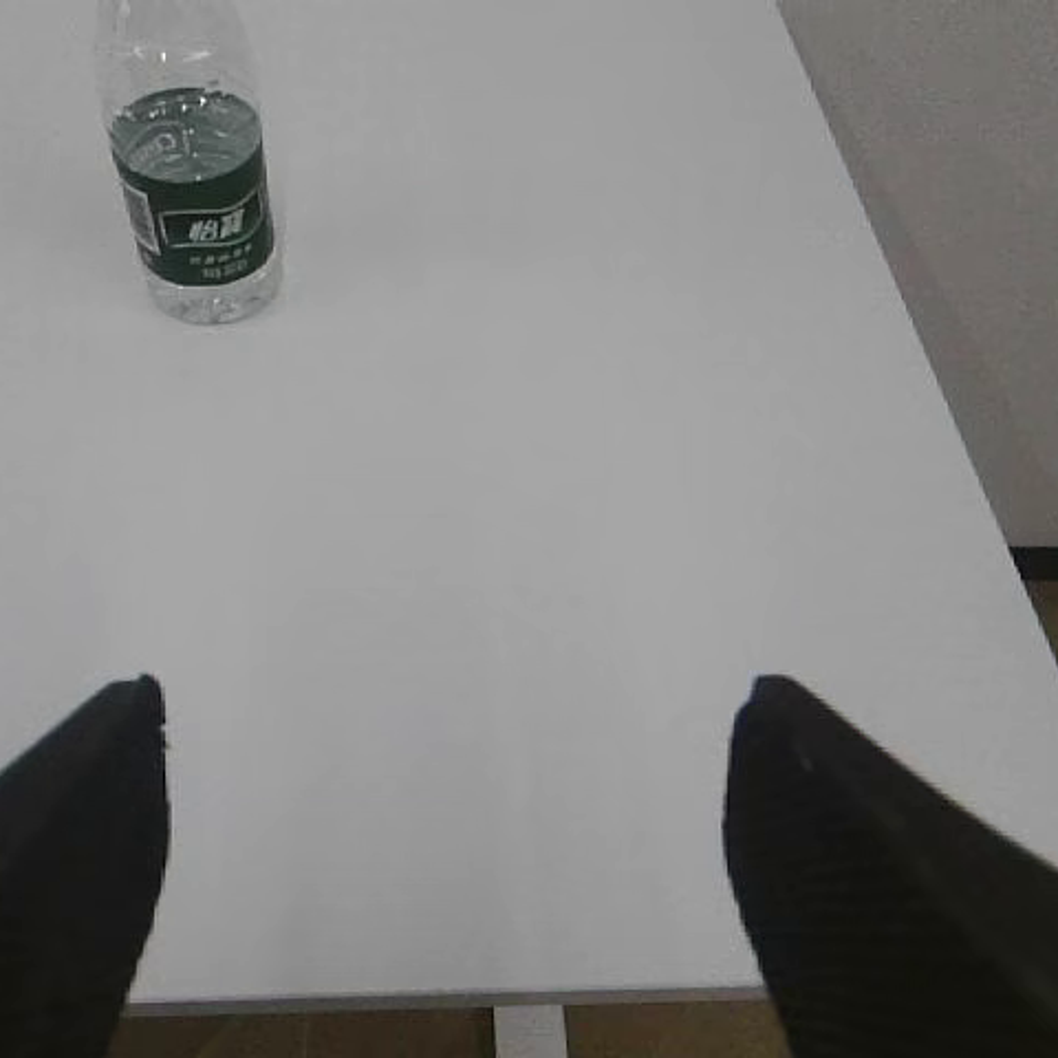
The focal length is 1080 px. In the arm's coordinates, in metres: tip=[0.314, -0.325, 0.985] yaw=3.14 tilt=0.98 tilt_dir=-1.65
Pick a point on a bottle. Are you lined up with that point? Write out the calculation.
Bottle: pixel (170, 56)
Where the gripper would land if lowered vertically: (341, 986)
Offset right in the picture: about -0.075 m
Offset up in the picture: about 0.299 m
Picture right, in the arm's axes = (cos(yaw), sin(yaw)) = (cos(3.14), sin(3.14)) = (-1.000, 0.002)
Picture up, in the arm's axes = (-sin(yaw), cos(yaw)) = (-0.002, -1.000)
Move = offset right * picture right + offset up * picture up = -0.075 * (-1.000, 0.002) + 0.299 * (-0.002, -1.000) = (0.074, -0.299) m
Target = tip + move = (0.314, -0.325) + (0.074, -0.299) = (0.388, -0.624) m
Distance to move = sqrt(0.074^2 + (-0.299)^2) = 0.308 m
Lined up (within 0.02 m)? 0.308 >= 0.02, so no
